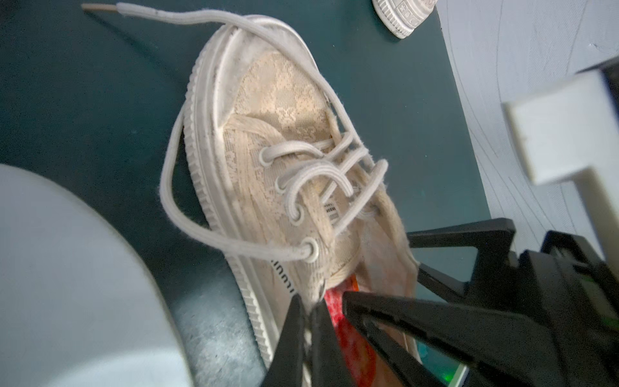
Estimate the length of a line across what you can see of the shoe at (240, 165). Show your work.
True size ≈ 11.8 cm
Edge pixels: (167, 213), (339, 101)
Size in the image = sqrt((339 - 167)^2 + (213 - 101)^2) = 205 px
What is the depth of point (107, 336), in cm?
9.3
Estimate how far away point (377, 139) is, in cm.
24.4
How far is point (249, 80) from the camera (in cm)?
11.6
